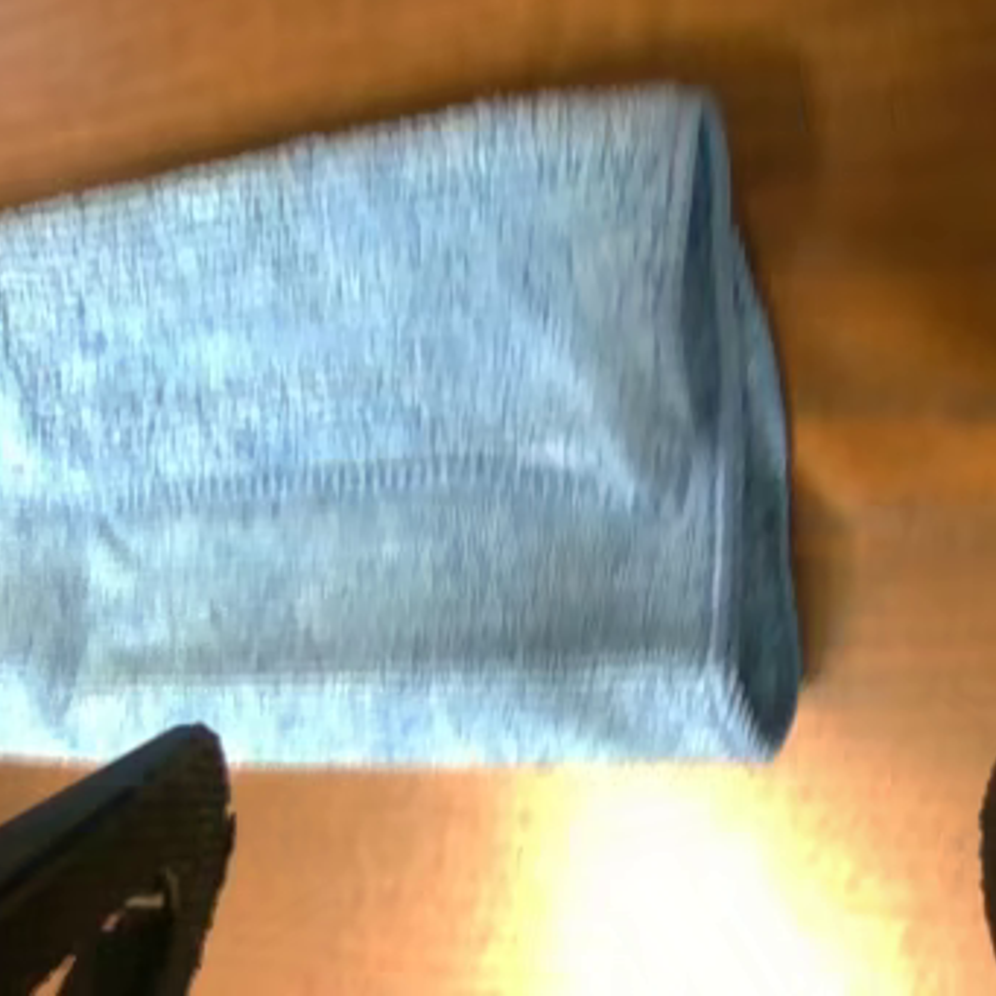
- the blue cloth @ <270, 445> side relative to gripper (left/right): Left.
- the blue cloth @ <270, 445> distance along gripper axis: 0.095 metres.
